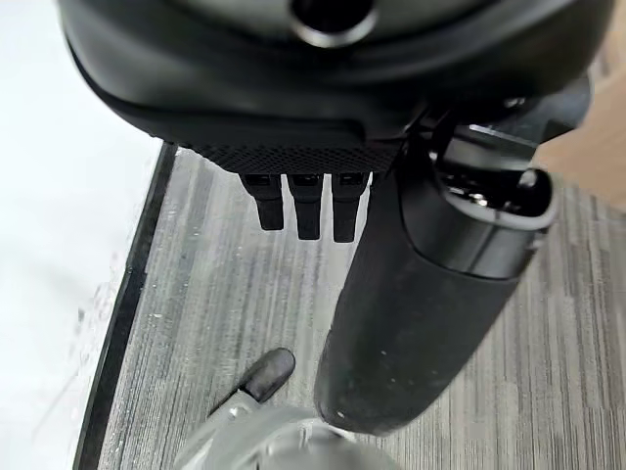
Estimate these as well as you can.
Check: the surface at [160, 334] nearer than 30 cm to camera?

nope

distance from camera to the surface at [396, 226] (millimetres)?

63 mm

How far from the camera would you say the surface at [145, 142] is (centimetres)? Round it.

60 cm

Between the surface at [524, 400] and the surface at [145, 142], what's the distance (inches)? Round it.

39 in

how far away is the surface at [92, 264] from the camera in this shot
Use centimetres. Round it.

50 cm

